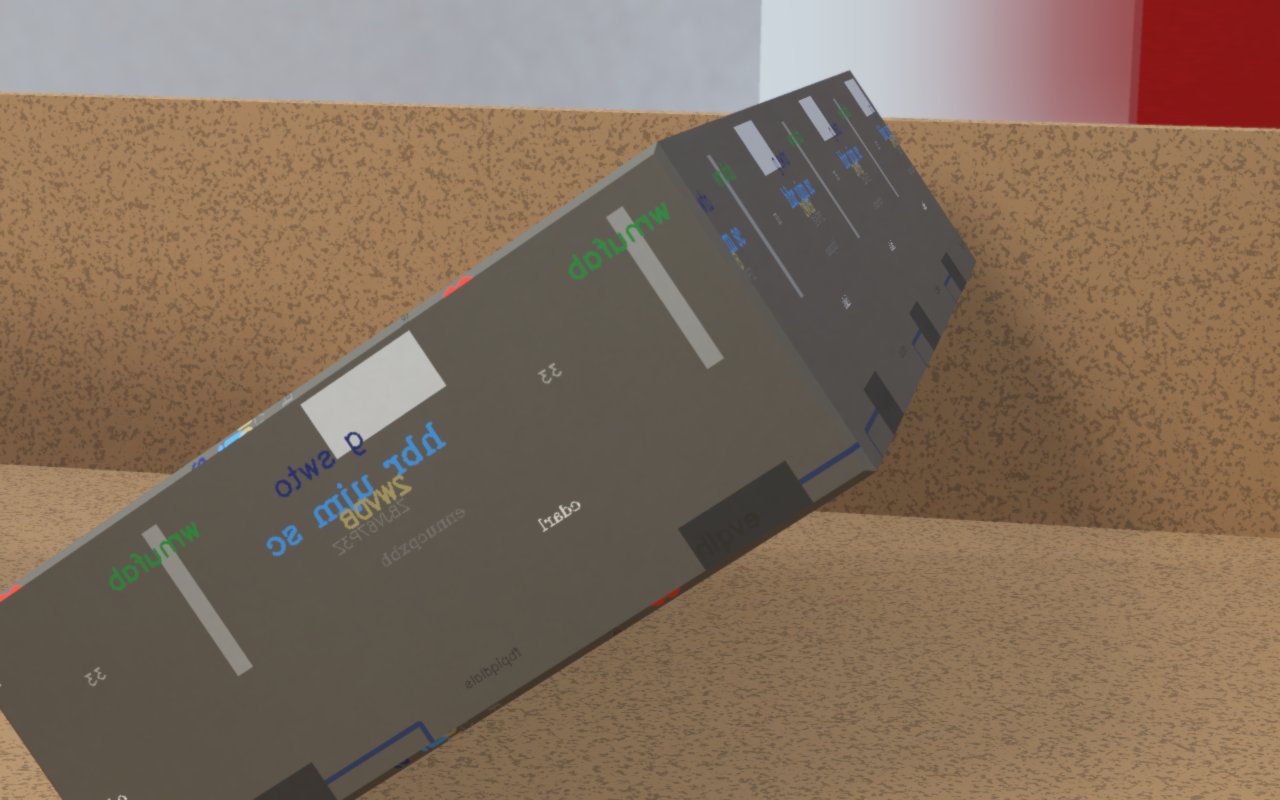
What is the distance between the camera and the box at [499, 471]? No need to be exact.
Roughly 0.24 meters
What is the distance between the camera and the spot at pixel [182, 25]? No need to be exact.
Roughly 4.10 meters
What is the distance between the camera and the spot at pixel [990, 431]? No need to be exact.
Roughly 0.45 meters
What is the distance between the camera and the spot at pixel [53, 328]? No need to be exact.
Roughly 0.48 meters
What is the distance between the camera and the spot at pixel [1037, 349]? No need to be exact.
Roughly 0.44 meters
